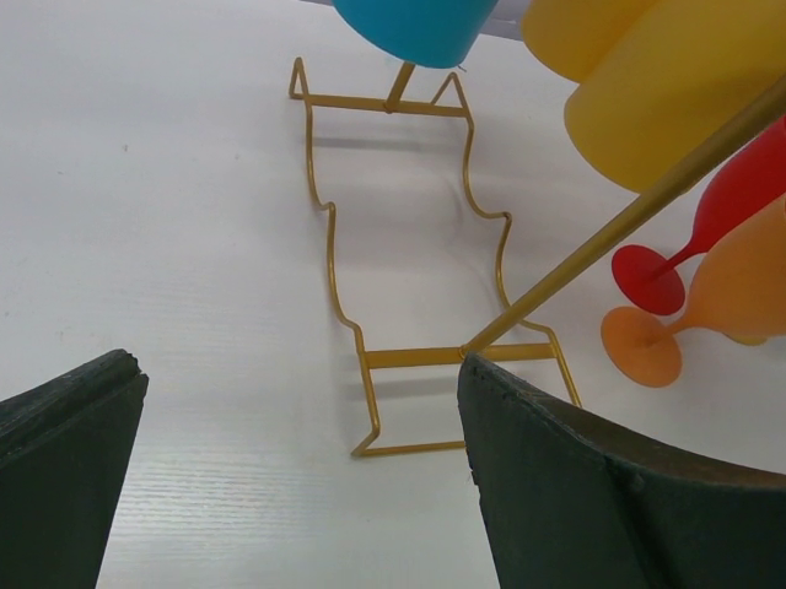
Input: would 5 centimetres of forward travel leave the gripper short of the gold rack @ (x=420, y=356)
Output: yes
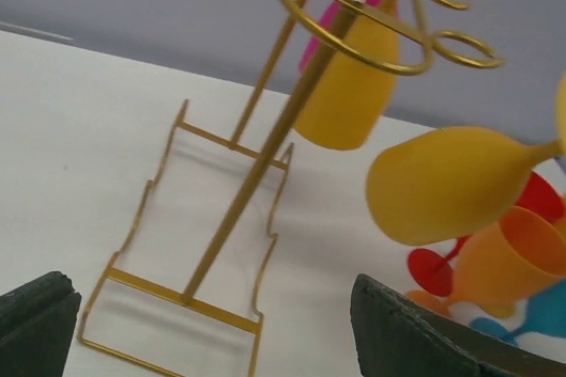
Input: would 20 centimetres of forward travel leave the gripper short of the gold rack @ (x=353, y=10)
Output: no
